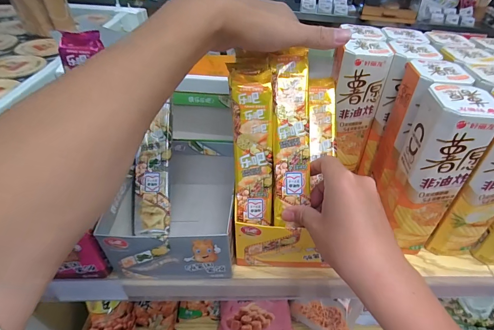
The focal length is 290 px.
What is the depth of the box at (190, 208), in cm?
37.5
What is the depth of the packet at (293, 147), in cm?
32.0
